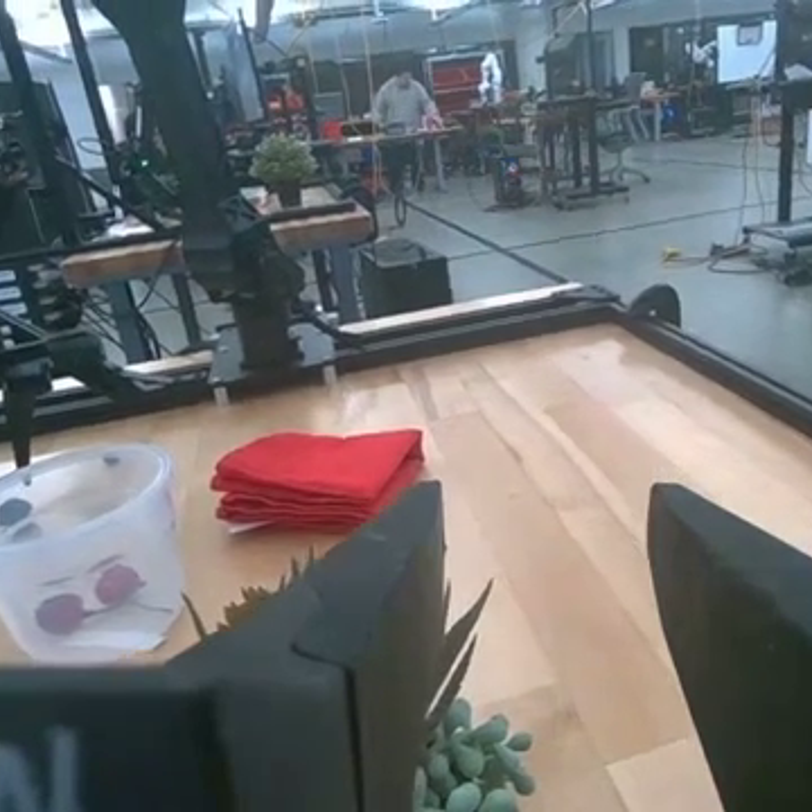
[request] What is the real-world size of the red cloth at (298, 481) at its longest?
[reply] 0.13m
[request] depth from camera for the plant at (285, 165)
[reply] 2.37m
